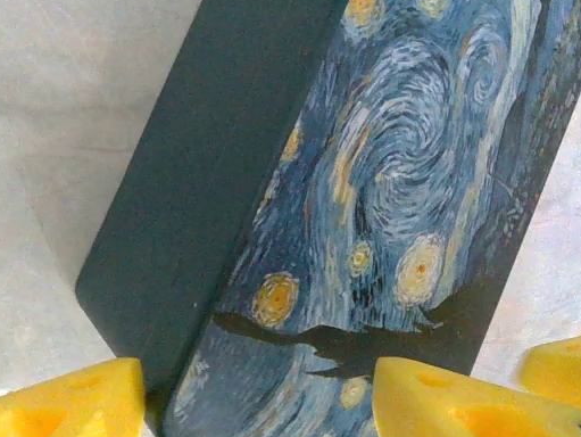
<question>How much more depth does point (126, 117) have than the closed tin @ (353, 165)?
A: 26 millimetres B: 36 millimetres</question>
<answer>B: 36 millimetres</answer>
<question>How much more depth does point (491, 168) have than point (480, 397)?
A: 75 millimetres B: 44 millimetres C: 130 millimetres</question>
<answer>A: 75 millimetres</answer>
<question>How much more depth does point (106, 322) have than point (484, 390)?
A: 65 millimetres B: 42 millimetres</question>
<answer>B: 42 millimetres</answer>
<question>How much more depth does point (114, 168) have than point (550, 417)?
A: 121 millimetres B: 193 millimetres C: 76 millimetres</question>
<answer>C: 76 millimetres</answer>
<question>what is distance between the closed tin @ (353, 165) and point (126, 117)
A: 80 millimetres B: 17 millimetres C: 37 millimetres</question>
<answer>A: 80 millimetres</answer>
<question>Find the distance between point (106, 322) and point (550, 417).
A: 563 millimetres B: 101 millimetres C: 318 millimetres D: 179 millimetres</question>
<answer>B: 101 millimetres</answer>
